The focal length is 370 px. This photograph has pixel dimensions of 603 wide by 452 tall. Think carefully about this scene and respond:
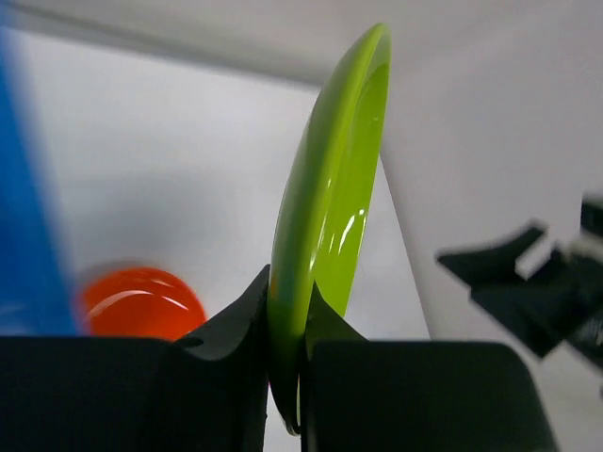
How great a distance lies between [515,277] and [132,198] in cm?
38.5

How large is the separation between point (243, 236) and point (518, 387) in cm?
46.1

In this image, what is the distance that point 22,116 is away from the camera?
310 millimetres

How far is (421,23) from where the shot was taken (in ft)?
2.232

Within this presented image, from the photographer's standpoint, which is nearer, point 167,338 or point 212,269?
point 167,338

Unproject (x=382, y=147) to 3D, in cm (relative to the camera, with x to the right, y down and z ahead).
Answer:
(19.7, -20.1, 90.6)

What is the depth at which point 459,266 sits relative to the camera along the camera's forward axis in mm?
369

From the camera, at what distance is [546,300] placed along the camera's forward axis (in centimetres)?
30.0

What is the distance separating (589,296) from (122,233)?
0.411 metres

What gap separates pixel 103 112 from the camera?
0.367 metres

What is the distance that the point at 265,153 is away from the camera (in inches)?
21.73

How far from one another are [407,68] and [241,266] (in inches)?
24.89

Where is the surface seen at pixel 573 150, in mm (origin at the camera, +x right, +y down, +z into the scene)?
(520, -151, 699)

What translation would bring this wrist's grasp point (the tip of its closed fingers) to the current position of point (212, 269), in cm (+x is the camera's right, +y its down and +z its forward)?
(-9.8, 3.1, 28.4)

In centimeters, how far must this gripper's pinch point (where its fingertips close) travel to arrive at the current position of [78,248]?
25.8

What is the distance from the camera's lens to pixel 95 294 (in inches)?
12.46

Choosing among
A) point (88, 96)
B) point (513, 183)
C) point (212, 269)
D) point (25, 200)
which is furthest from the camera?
point (513, 183)

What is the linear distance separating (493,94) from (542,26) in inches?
5.33

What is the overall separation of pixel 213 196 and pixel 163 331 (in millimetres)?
172

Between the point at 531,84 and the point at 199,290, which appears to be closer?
the point at 199,290

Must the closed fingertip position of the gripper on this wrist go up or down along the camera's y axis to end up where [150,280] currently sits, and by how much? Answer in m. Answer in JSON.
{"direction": "down", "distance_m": 0.033}

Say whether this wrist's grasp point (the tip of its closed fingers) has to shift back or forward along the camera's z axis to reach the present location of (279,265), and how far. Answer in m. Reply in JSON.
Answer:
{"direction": "back", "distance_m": 0.063}

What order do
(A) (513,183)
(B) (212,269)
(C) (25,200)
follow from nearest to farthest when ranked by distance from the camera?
(C) (25,200)
(B) (212,269)
(A) (513,183)

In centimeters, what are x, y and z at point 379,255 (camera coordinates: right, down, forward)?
(16.3, 5.5, 77.7)

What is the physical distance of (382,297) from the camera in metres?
0.752

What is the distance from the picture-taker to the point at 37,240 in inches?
11.81

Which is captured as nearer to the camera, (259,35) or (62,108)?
(62,108)
